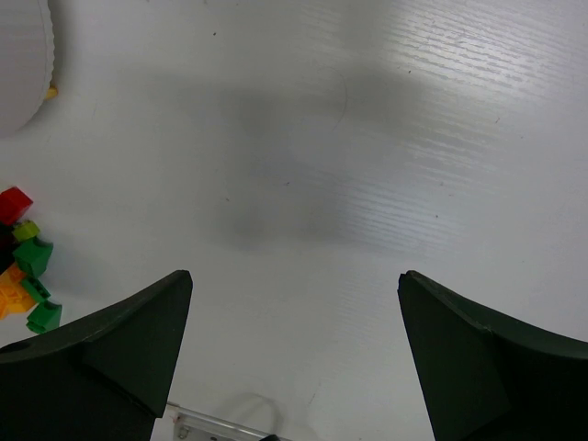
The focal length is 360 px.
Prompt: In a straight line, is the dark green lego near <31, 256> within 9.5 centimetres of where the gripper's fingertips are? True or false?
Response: False.

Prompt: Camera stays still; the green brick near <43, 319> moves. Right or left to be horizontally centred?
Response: right

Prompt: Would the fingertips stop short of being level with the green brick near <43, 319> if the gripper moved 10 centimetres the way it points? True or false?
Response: False.

